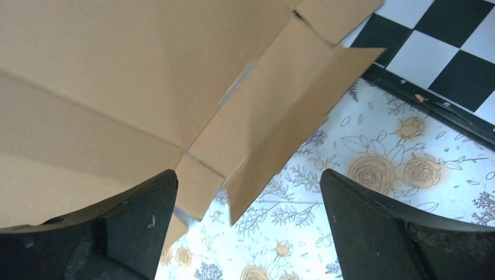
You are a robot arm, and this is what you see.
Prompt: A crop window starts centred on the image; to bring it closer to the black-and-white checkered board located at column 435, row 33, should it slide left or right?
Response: Right.

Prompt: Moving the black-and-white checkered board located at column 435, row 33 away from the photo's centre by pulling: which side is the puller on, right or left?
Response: Right.

